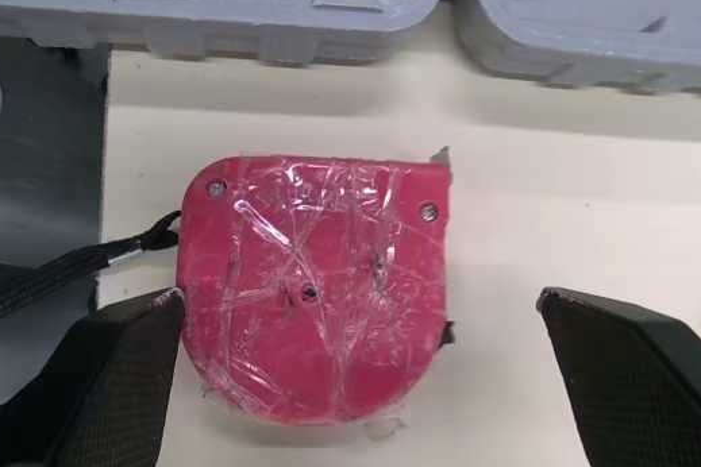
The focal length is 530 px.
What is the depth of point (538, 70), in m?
0.131
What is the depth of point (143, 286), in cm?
11.5
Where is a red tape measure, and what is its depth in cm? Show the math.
Position in the image: (318, 286)
Endpoints: (312, 157), (318, 424)
Apparent span = √((318 - 312)² + (424 - 157)²) = 267 px
True span ≈ 5.5 cm
Distance from the camera = focal length · true span / apparent span = 530 · 5.5 / 267 = 10.9 cm
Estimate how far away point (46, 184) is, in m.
0.214
